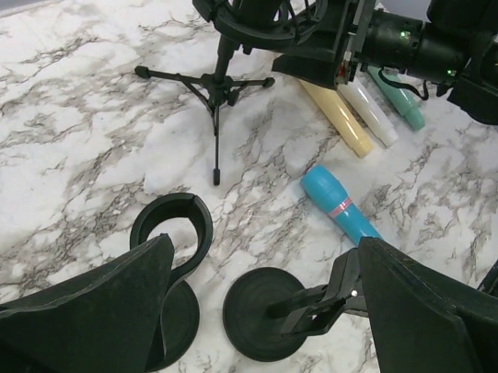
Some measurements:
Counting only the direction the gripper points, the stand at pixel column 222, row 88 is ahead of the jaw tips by 0.33 metres.
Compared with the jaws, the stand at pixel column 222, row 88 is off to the left.
